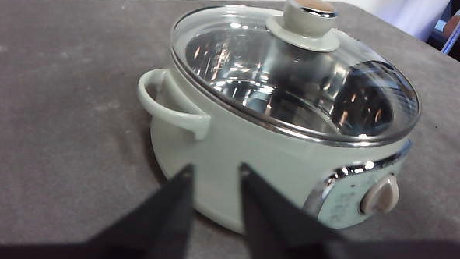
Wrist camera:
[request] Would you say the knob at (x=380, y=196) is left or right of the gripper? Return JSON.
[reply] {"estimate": "right"}
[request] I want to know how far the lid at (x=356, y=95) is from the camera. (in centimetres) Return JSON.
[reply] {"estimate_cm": 39.3}
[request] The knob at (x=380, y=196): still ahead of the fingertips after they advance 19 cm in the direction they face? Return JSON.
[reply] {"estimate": false}
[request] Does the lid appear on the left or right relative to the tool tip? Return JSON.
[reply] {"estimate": "right"}
